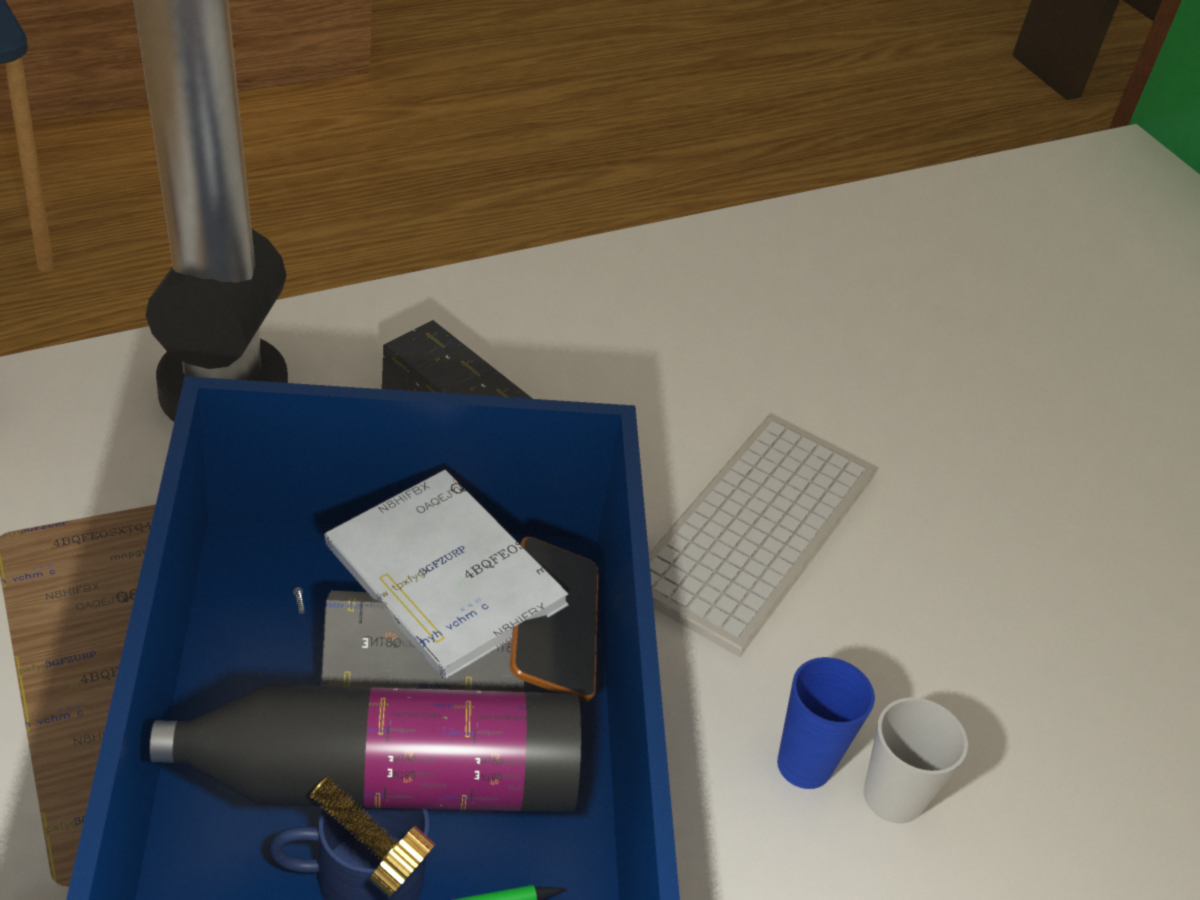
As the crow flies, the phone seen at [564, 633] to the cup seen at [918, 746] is 1.1 ft.
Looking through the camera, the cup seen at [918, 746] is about 4.3 ft away.
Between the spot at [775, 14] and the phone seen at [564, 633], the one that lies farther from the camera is the spot at [775, 14].
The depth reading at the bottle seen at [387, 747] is 3.6 ft.
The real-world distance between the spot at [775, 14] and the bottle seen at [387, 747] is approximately 10.2 ft.
